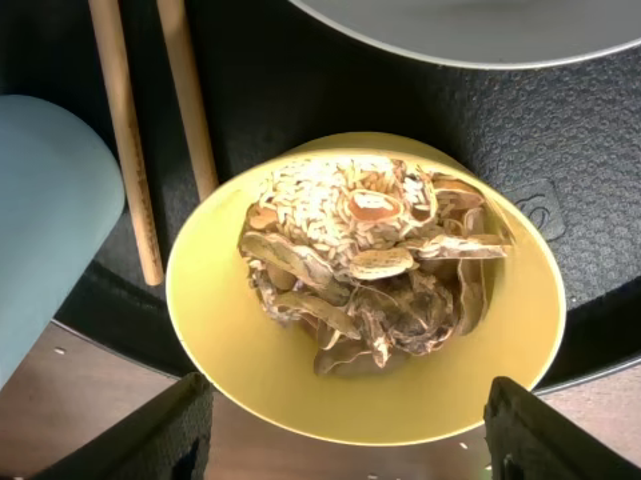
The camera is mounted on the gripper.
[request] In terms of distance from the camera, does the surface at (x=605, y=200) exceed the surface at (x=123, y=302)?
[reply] no
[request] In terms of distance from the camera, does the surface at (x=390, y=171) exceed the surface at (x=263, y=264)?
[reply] no
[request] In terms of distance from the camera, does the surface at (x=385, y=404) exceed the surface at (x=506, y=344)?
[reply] yes
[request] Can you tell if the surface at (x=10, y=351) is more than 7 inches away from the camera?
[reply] no
